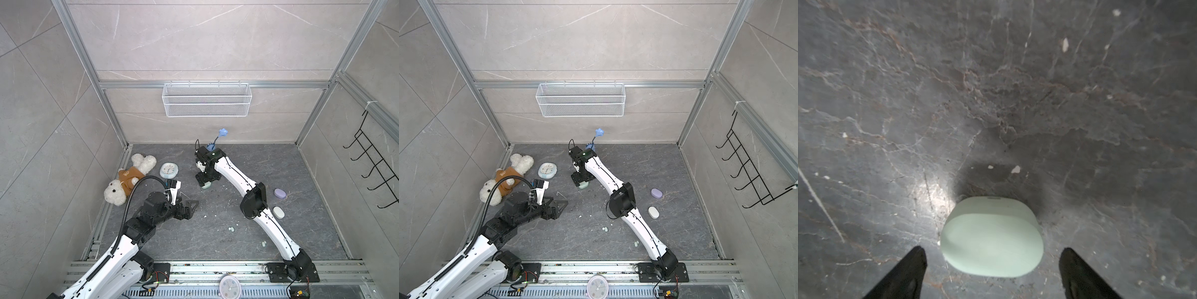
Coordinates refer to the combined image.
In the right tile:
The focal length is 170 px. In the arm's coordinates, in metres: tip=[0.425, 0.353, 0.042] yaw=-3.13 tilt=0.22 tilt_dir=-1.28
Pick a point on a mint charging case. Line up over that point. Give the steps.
Mint charging case: at (992, 243)
Where the gripper would land: (992, 248)
Offset right in the picture ≈ 0.000 m
Offset up in the picture ≈ 0.004 m
Picture right, in the arm's axes = (cos(yaw), sin(yaw)) = (cos(-3.13), sin(-3.13)) = (-1.000, -0.012)
Picture up, in the arm's axes = (-sin(yaw), cos(yaw)) = (0.012, -1.000)
Move = offset right × picture right + offset up × picture up = 0.000 × (-1.000, -0.012) + 0.004 × (0.012, -1.000) = (0.000, -0.004) m
New position = tip + move = (0.425, 0.353) + (0.000, -0.004) = (0.425, 0.349) m
Distance to move = √(0.000² + (-0.004)²) = 0.004 m
Lined up before the move (within 0.02 m)? 0.004 < 0.02, so yes
